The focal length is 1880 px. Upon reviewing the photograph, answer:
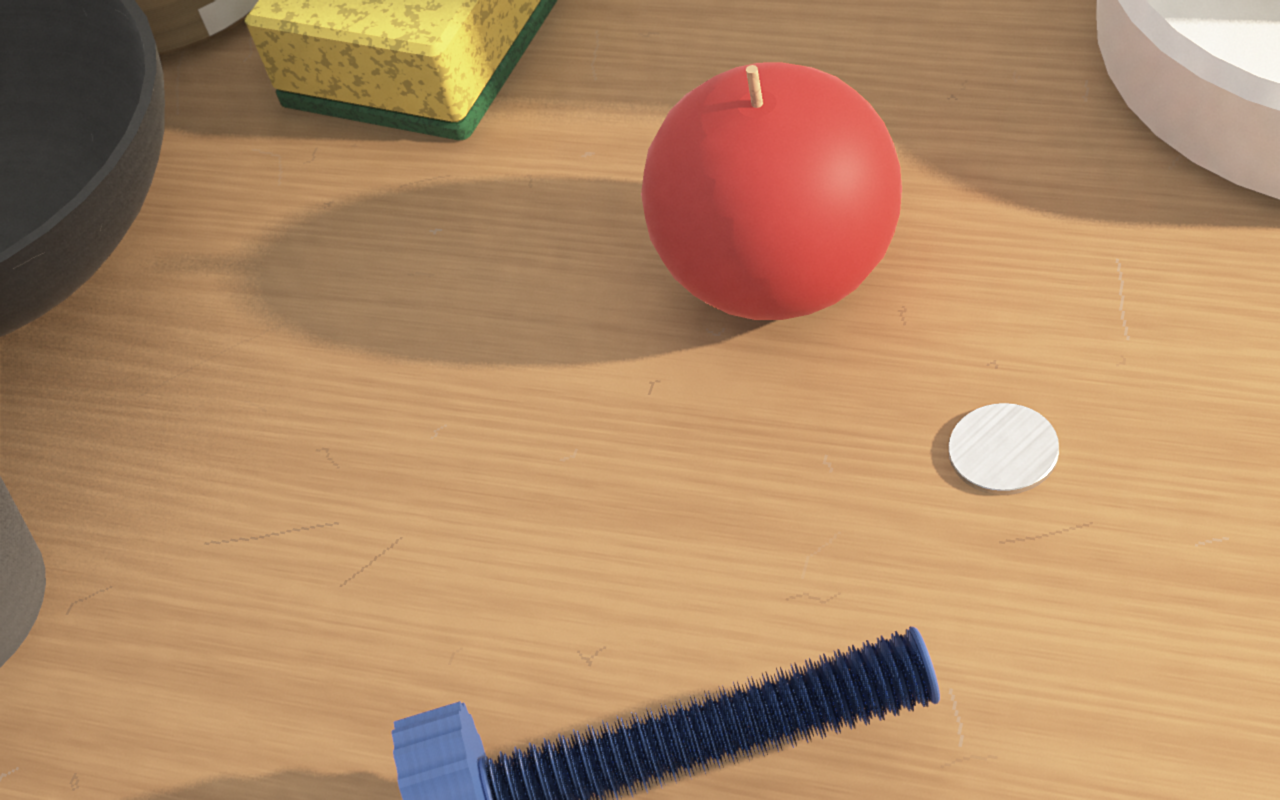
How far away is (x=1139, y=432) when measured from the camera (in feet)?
1.34

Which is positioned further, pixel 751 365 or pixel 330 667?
pixel 751 365

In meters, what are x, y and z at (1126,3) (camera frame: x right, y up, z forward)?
(0.116, 0.094, 0.446)

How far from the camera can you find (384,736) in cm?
39.2

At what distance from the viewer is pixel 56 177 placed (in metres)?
0.52

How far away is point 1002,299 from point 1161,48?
0.07m

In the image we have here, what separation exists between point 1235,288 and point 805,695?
152 millimetres

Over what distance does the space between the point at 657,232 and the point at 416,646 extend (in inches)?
4.20

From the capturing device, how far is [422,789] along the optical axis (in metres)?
0.34

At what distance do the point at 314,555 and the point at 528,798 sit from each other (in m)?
0.10

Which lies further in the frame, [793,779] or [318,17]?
[318,17]

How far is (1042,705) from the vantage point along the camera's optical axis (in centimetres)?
37.2

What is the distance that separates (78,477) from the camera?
45.1cm

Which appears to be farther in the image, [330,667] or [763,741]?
[330,667]

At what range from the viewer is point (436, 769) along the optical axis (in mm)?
342

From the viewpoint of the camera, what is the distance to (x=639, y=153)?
0.49m

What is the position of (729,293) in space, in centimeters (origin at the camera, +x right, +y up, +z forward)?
(2.0, 2.4, 41.9)
